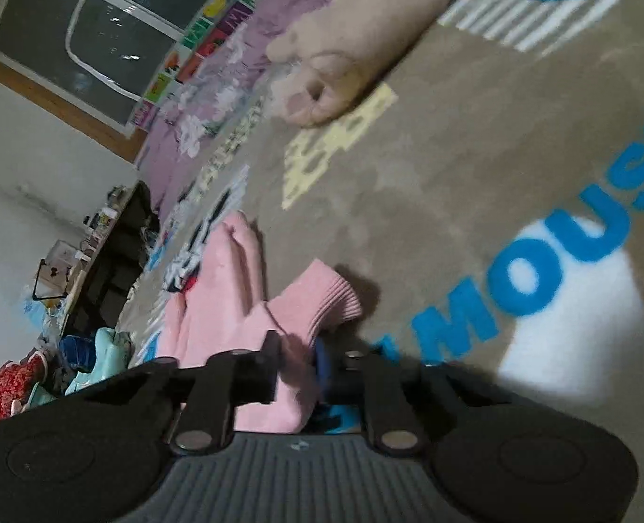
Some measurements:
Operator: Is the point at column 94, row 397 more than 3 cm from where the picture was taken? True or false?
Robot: True.
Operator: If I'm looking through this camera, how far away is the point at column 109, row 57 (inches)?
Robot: I'd estimate 52.7 in.
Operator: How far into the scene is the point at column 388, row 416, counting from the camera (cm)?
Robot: Approximately 6.6 cm.
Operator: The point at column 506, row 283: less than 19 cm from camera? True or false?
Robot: True.
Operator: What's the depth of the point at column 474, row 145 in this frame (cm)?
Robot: Estimated at 15.6 cm.
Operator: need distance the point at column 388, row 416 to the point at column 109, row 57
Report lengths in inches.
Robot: It comes to 78.6 in.
